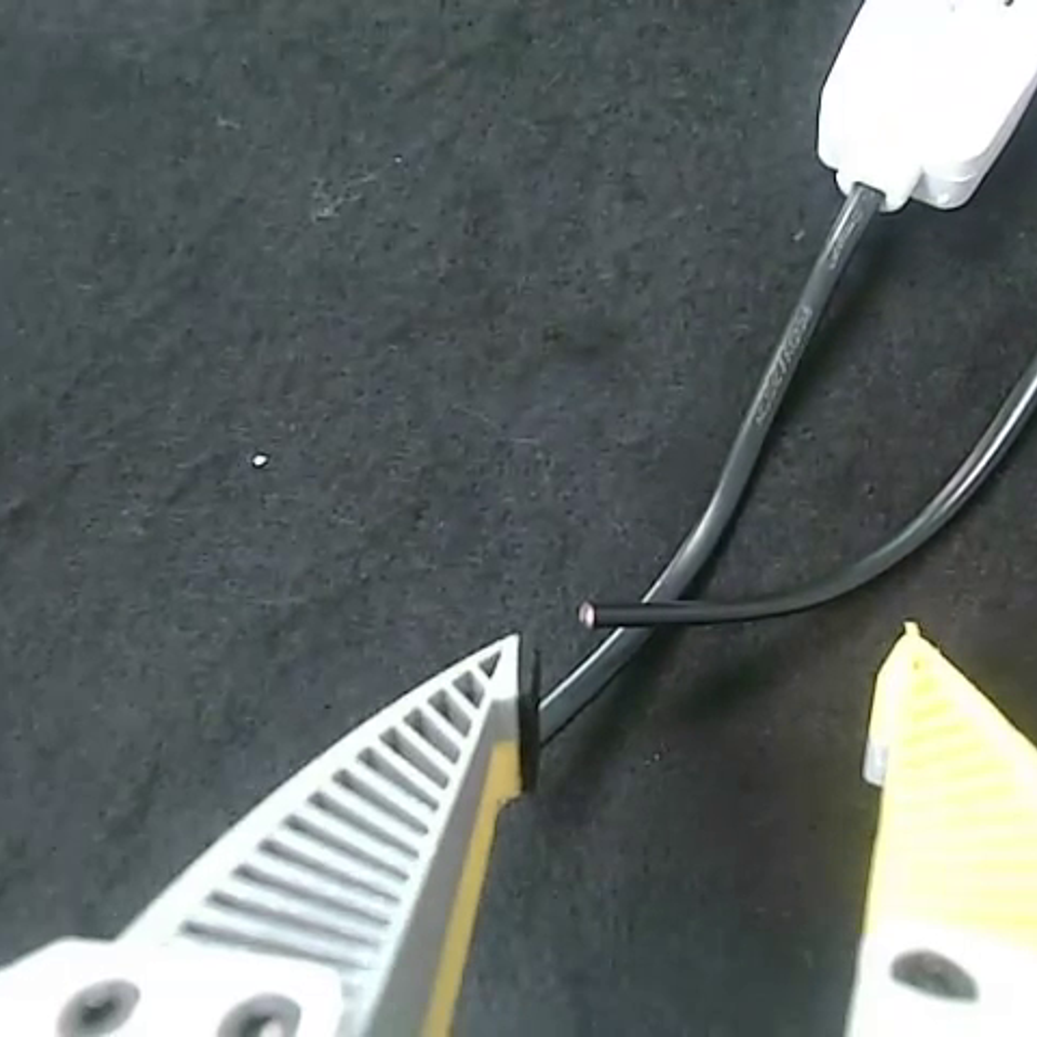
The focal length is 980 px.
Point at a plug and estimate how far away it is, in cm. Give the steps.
Location: (934, 81)
Edge pixels: (848, 39), (1016, 123)
Apparent size = √((1016 − 848)² + (123 − 39)²) = 188 px
Actual size ≈ 3.0 cm
Distance from the camera = focal length × actual size / apparent size = 980 × 3.0 / 188 = 15.6 cm
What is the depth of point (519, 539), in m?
0.16
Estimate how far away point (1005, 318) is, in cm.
16.0
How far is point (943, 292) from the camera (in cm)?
16.3
